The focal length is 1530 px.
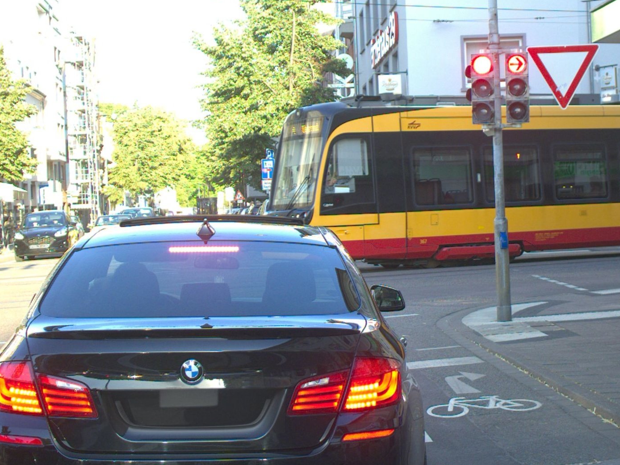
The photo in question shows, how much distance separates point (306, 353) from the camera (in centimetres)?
563

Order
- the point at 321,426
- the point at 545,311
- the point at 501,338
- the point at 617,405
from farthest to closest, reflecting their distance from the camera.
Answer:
the point at 545,311 > the point at 501,338 > the point at 617,405 > the point at 321,426

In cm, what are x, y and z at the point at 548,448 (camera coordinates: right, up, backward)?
(144, -130, -928)

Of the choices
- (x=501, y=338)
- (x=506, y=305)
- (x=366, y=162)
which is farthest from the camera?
(x=366, y=162)

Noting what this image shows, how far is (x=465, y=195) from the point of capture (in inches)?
1229

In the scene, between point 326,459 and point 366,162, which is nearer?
point 326,459

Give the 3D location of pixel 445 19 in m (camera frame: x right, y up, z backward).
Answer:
(4.12, 6.45, -46.73)

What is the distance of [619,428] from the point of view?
385 inches

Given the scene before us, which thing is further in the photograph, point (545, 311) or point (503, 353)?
point (545, 311)

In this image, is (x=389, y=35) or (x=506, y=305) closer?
(x=506, y=305)

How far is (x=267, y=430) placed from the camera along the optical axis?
218 inches

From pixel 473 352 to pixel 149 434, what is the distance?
961cm

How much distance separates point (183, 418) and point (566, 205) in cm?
2716

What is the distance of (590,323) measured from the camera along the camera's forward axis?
17100mm

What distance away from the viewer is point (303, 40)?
166 ft

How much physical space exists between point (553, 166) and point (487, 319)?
48.6ft

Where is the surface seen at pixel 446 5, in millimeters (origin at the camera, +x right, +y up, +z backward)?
(4152, 6891, -46754)

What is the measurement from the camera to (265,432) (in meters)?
5.59

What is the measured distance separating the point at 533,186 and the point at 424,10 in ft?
52.1

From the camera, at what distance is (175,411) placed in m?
5.58

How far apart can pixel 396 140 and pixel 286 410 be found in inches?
988

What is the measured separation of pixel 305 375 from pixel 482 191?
28.4 meters

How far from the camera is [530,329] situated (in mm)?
16893
